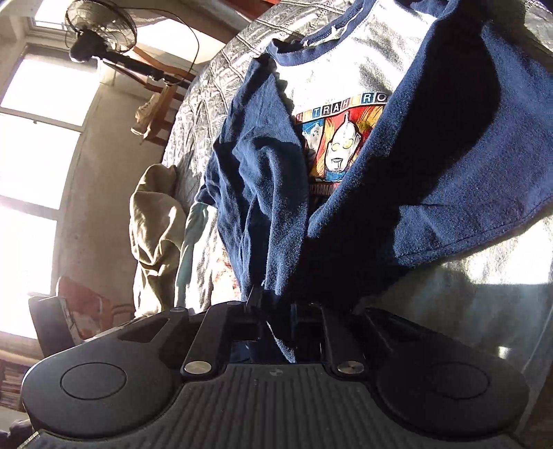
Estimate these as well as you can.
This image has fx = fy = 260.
The range from the camera to the point at 71,213 is 182 cm.
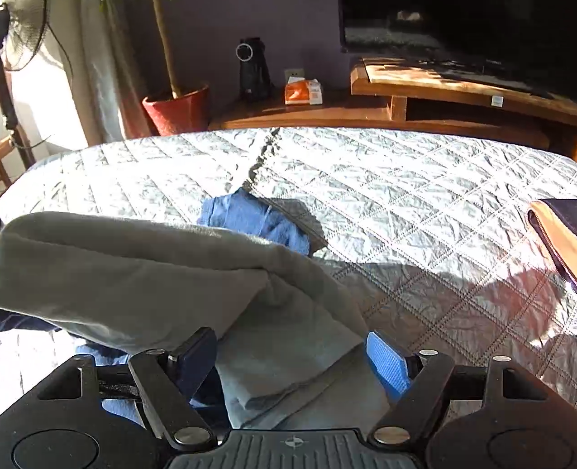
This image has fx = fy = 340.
The range from the camera to the point at 329,357 is 19 cm.
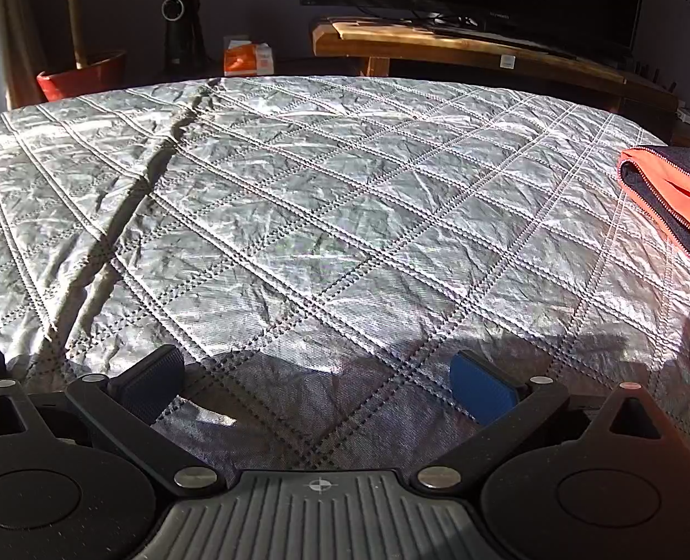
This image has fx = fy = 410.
The range from the camera to the point at 526,153 is 32 cm.
